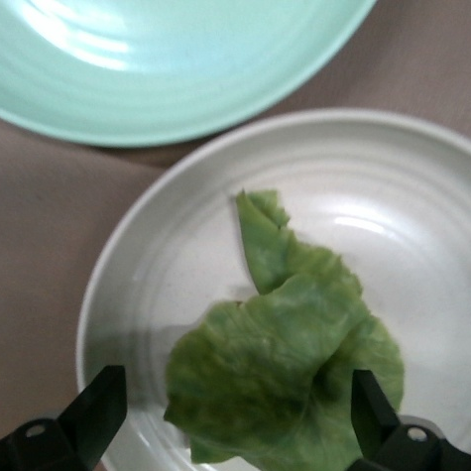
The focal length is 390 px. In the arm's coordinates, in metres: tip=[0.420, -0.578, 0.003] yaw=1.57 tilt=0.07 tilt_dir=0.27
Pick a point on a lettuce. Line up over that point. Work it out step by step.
Lettuce: at (286, 377)
Going straight down, the gripper lands at: (239, 387)
Error right in the picture: about 0.018 m
Error up in the picture: about 0.012 m
Picture right, in the arm's axes = (cos(yaw), sin(yaw)) = (cos(1.57), sin(1.57)) = (0.001, 1.000)
Picture up, in the arm's axes = (-sin(yaw), cos(yaw)) = (-1.000, 0.001)
Move = error right * picture right + error up * picture up = 0.018 * (0.001, 1.000) + 0.012 * (-1.000, 0.001) = (-0.012, 0.018) m
Target = tip + move = (0.420, -0.578) + (-0.012, 0.018) = (0.408, -0.560) m
Distance to move = sqrt((-0.012)^2 + 0.018^2) = 0.022 m
Lined up before moving (within 0.02 m)? 0.022 >= 0.02, so no
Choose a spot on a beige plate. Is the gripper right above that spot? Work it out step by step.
Beige plate: at (459, 249)
Going straight down, the gripper lands at: (239, 387)
Error right in the picture: about 0.093 m
Error up in the picture: about 0.057 m
Picture right, in the arm's axes = (cos(yaw), sin(yaw)) = (cos(1.57), sin(1.57)) = (0.001, 1.000)
Picture up, in the arm's axes = (-sin(yaw), cos(yaw)) = (-1.000, 0.001)
Move = error right * picture right + error up * picture up = 0.093 * (0.001, 1.000) + 0.057 * (-1.000, 0.001) = (-0.057, 0.093) m
Target = tip + move = (0.420, -0.578) + (-0.057, 0.093) = (0.363, -0.485) m
Distance to move = sqrt((-0.057)^2 + 0.093^2) = 0.109 m
Lined up (within 0.02 m)? 0.109 >= 0.02, so no
